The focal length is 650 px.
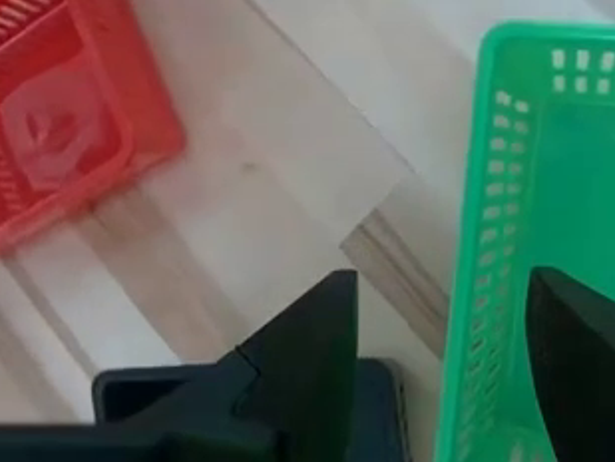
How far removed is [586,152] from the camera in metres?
0.22

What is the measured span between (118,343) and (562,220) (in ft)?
0.66

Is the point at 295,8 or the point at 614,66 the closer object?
the point at 614,66

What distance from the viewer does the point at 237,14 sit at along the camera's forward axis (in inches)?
10.60

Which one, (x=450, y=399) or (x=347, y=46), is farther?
(x=347, y=46)

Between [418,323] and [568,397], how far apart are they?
0.542 feet

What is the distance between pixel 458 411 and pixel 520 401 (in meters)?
0.06

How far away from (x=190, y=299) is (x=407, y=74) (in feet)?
0.44

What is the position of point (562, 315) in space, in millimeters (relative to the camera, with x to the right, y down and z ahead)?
(35, 11, 85)

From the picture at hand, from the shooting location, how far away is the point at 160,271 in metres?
0.29

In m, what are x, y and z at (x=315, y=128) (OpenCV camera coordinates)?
(0.004, -0.042, 0.259)

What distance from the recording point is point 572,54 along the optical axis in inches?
6.90

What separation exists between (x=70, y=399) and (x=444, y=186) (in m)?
0.20

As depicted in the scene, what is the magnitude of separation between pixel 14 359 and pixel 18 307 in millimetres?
25

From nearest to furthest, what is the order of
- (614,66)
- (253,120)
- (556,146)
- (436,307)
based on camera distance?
(614,66)
(556,146)
(436,307)
(253,120)

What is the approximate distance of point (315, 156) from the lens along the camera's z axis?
260 mm

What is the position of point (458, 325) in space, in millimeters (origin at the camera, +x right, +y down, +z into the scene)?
(44, 27, 183)

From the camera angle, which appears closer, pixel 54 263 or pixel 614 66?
pixel 614 66

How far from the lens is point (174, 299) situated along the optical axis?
292mm

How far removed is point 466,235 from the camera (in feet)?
0.58

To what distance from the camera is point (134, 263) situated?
0.30m

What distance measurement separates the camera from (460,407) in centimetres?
19.1

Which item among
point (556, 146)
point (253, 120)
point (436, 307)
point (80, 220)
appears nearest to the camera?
point (556, 146)
